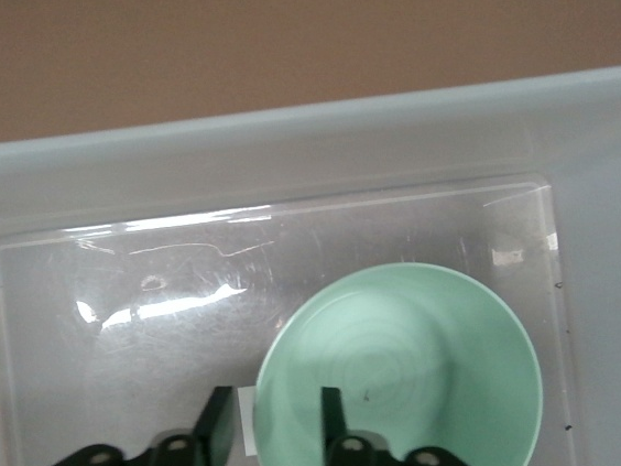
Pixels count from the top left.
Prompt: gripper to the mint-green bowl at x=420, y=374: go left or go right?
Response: right

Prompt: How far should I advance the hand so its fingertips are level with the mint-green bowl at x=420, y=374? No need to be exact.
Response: 55 millimetres

